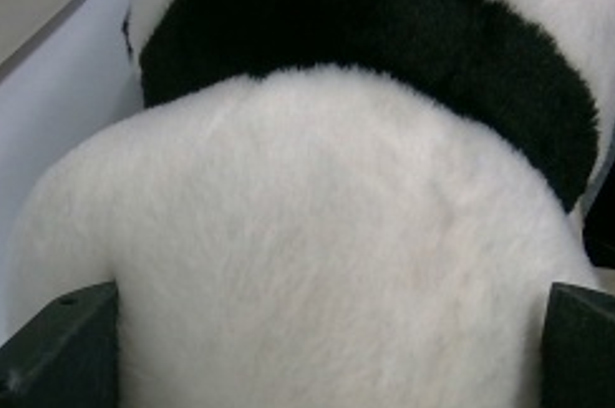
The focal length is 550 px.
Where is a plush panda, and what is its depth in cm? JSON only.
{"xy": [316, 212], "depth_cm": 8.8}
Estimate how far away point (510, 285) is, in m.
0.092
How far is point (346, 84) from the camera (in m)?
0.095
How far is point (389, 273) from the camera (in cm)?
8.7
